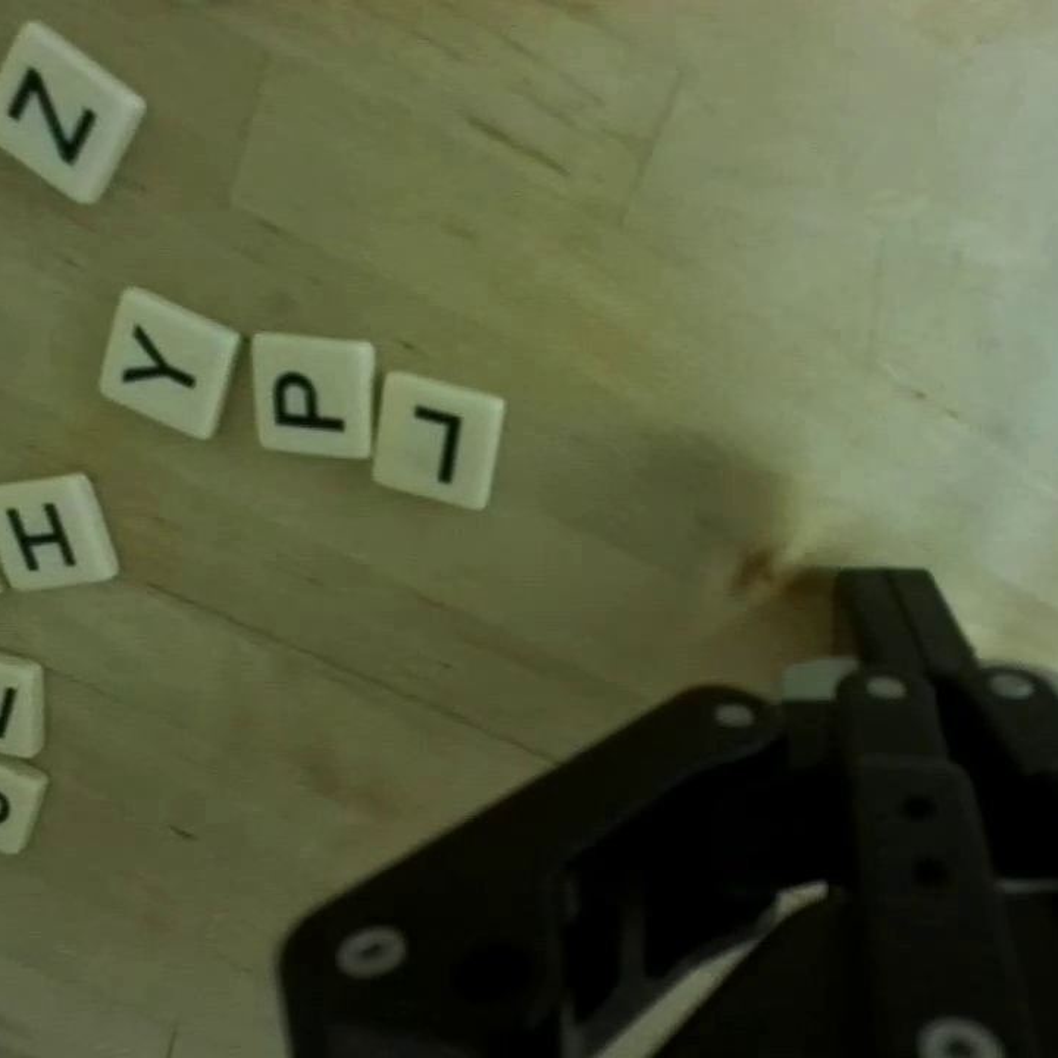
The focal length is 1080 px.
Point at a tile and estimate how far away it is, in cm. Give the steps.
Location: (59, 119)
Edge pixels: (23, 162), (97, 63)
Apparent span = √((97 − 23)² + (162 − 63)²) = 124 px
Actual span ≈ 1.9 cm
Distance from the camera = focal length × actual span ÷ apparent span = 1080 × 1.9 ÷ 124 = 16.5 cm
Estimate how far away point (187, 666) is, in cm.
19.3
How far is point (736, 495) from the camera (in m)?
0.173
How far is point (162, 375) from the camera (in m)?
0.171
